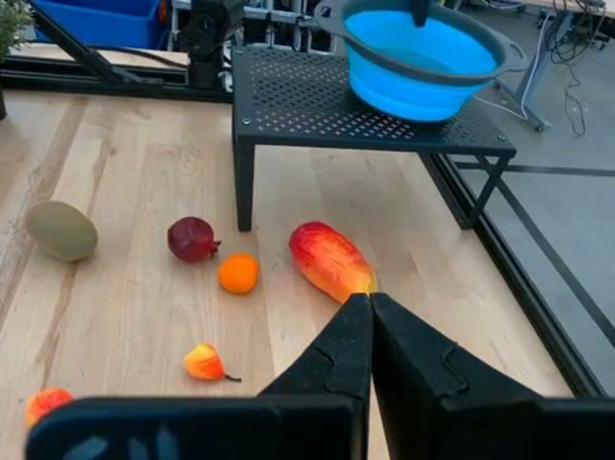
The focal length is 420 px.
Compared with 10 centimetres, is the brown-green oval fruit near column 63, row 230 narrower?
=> yes
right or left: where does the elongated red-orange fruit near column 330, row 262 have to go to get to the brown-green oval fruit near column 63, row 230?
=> left
